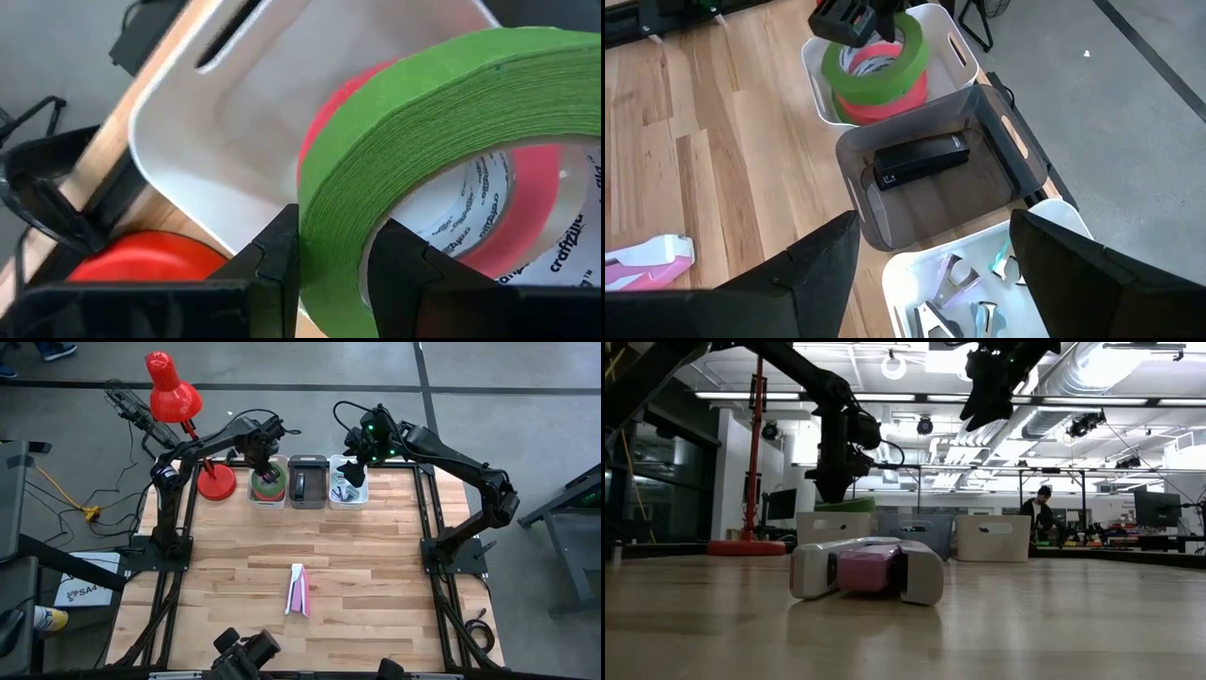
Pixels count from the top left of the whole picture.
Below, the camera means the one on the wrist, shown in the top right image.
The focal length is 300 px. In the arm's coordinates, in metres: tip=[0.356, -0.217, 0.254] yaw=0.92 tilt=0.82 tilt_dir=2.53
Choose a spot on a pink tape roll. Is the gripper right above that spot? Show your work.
Pink tape roll: at (892, 109)
Spot straight below the gripper: (931, 287)
Error right in the picture ≈ -0.041 m
Error up in the picture ≈ 0.195 m
Picture right, in the arm's axes = (cos(yaw), sin(yaw)) = (cos(0.92), sin(0.92)) = (0.606, 0.796)
Picture up, in the arm's axes = (-sin(yaw), cos(yaw)) = (-0.796, 0.606)
Move = error right * picture right + error up * picture up = -0.041 * (0.606, 0.796) + 0.195 * (-0.796, 0.606) = (-0.180, 0.086) m
Target = tip + move = (0.356, -0.217) + (-0.180, 0.086) = (0.176, -0.131) m
Length of the move = sqrt((-0.180)^2 + 0.086^2) = 0.199 m
Lined up (within 0.02 m)? 0.199 >= 0.02, so no
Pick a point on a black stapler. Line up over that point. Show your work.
Black stapler: at (919, 161)
Spot straight below the gripper: (931, 287)
Error right in the picture ≈ -0.010 m
Error up in the picture ≈ 0.135 m
Picture right, in the arm's axes = (cos(yaw), sin(yaw)) = (cos(0.92), sin(0.92)) = (0.606, 0.796)
Picture up, in the arm's axes = (-sin(yaw), cos(yaw)) = (-0.796, 0.606)
Move = error right * picture right + error up * picture up = -0.010 * (0.606, 0.796) + 0.135 * (-0.796, 0.606) = (-0.114, 0.074) m
Target = tip + move = (0.356, -0.217) + (-0.114, 0.074) = (0.242, -0.143) m
Length of the move = sqrt((-0.114)^2 + 0.074^2) = 0.136 m
Lined up to begin with (within 0.02 m)? 0.136 >= 0.02, so no
